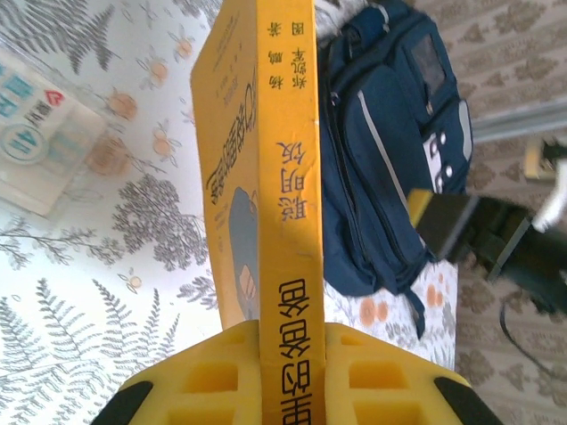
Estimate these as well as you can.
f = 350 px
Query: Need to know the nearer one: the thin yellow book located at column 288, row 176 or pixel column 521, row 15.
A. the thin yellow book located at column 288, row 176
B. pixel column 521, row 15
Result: A. the thin yellow book located at column 288, row 176
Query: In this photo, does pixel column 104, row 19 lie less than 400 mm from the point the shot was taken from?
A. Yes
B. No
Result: A. Yes
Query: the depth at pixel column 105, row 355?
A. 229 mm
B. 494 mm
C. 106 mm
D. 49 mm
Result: A. 229 mm
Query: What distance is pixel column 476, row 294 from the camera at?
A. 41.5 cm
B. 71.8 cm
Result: B. 71.8 cm
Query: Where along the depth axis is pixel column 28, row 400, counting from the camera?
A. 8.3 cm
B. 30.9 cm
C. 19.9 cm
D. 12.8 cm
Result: C. 19.9 cm
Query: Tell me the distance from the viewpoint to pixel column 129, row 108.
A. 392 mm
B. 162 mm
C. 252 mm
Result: C. 252 mm
